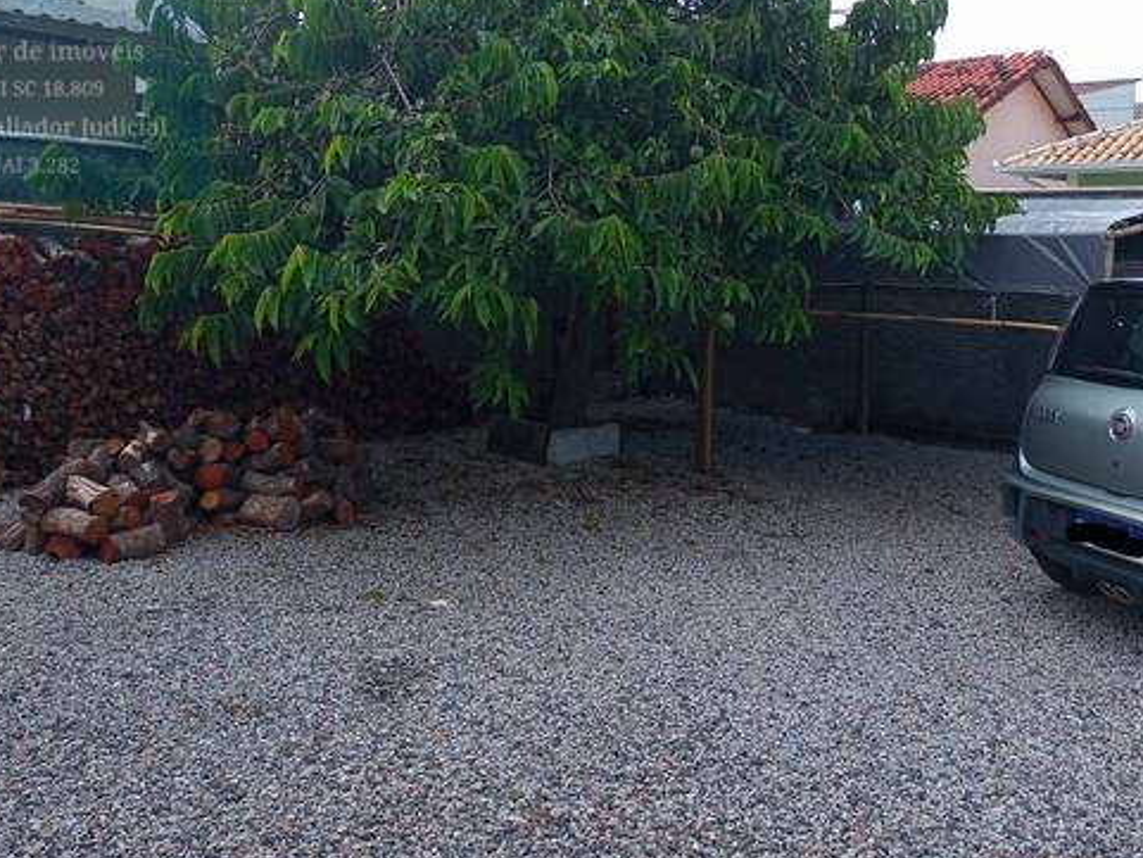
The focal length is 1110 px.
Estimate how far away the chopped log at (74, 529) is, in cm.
525.4
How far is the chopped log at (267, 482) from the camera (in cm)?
597.7
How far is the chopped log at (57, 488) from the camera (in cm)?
541.0
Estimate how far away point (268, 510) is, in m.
5.832
